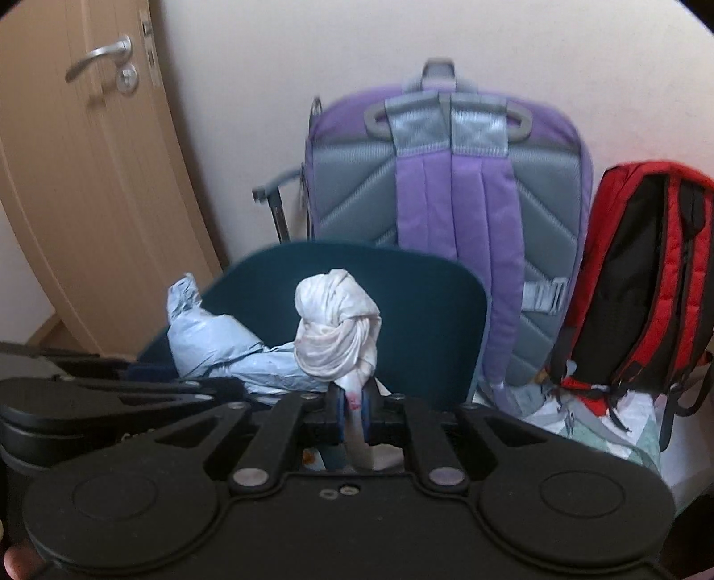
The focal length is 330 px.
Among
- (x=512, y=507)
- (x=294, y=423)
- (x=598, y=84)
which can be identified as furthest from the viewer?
(x=598, y=84)

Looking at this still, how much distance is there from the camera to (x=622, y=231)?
31.2cm

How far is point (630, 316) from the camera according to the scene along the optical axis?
33.7 centimetres

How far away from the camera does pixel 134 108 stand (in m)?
0.414

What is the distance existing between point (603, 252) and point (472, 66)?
0.299 metres

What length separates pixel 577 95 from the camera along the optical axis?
0.297 m

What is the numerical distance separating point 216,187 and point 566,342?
67.7cm

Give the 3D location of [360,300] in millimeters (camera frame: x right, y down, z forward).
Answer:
(3, -1, 129)

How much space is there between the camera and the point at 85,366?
0.453 feet

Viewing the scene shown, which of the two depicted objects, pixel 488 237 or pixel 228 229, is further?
pixel 228 229

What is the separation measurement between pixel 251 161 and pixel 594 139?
56.4 centimetres

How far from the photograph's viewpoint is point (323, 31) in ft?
1.192

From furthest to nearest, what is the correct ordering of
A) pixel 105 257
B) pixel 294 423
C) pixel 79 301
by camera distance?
pixel 79 301, pixel 105 257, pixel 294 423

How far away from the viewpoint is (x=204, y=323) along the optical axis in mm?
181

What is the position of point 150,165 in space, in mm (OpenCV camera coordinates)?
(-368, -251, 486)

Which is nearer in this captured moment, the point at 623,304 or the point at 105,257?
the point at 623,304

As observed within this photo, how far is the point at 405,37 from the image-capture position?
0.339 metres

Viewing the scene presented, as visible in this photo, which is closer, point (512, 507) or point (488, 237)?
point (512, 507)

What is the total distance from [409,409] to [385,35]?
1.552 feet

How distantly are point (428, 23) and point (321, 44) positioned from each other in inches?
6.27

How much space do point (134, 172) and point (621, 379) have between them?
35.44 inches

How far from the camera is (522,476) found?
5.2 centimetres

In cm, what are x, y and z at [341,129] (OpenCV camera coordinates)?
(-1.1, -17.1, 29.7)
